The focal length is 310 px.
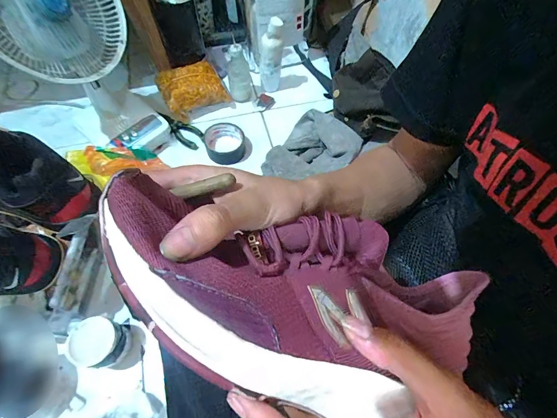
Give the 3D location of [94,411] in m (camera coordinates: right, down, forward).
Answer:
(-0.264, 0.291, 0.439)

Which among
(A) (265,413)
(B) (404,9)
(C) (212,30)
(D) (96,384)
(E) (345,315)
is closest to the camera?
(A) (265,413)

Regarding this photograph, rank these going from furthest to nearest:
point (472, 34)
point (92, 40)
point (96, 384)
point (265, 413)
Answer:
point (92, 40) > point (96, 384) > point (472, 34) > point (265, 413)

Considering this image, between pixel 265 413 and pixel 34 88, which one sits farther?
pixel 34 88

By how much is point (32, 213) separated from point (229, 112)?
0.445 meters

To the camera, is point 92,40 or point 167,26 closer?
point 92,40

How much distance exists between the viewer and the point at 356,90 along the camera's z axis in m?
0.623

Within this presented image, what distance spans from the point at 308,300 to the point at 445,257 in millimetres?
182

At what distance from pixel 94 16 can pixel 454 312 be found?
68.0 cm

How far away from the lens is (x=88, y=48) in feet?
1.707

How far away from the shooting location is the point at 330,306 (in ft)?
0.593

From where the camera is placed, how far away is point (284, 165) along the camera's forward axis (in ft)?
1.900

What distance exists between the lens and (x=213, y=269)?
0.493 feet

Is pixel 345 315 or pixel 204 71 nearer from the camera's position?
pixel 345 315

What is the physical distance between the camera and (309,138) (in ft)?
2.077

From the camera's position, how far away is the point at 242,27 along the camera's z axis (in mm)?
812

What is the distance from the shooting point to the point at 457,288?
226 millimetres

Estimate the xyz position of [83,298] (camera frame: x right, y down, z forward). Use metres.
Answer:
(-0.316, 0.145, 0.495)

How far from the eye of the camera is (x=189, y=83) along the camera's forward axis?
665mm

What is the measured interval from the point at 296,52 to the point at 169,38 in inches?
12.20

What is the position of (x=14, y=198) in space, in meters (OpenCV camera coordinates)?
(-0.333, -0.013, 0.385)

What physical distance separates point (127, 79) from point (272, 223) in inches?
28.55

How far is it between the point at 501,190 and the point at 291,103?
579 millimetres
